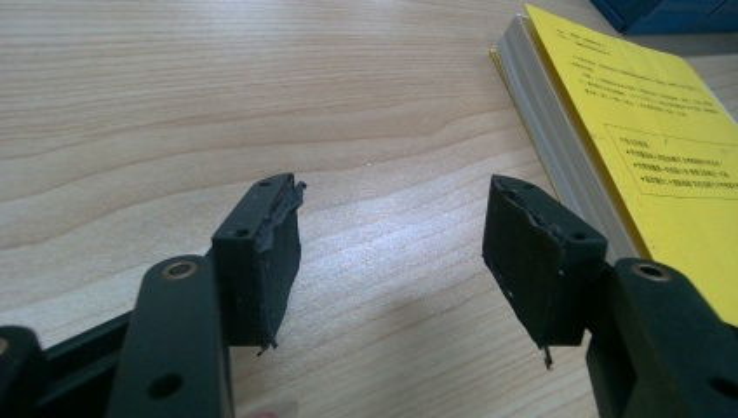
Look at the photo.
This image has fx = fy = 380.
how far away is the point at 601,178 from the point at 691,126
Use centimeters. 9.7
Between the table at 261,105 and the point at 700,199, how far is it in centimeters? 18.8
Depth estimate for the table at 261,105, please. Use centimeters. 14.1
